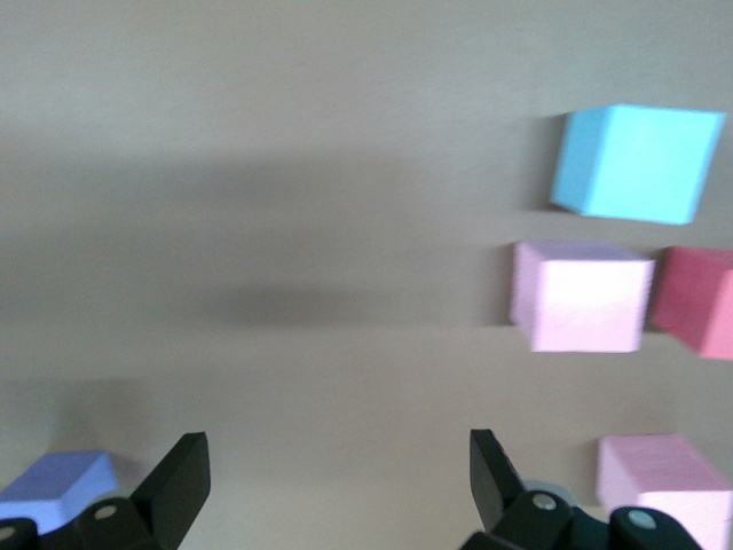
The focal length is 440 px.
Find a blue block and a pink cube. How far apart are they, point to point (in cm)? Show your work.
Blue block: at (635, 163), depth ≈ 25.2 cm
Pink cube: at (581, 291), depth ≈ 27.5 cm
Difference across the image ≈ 7.7 cm
Depth difference = 27.5 - 25.2 = 2.3 cm
Distance = sqrt(difference across the image^2 + depth difference^2) = sqrt(7.7^2 + 2.3^2) = 8.0 cm
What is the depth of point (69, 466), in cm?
37.8
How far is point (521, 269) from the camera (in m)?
0.320
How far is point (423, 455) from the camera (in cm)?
38.0
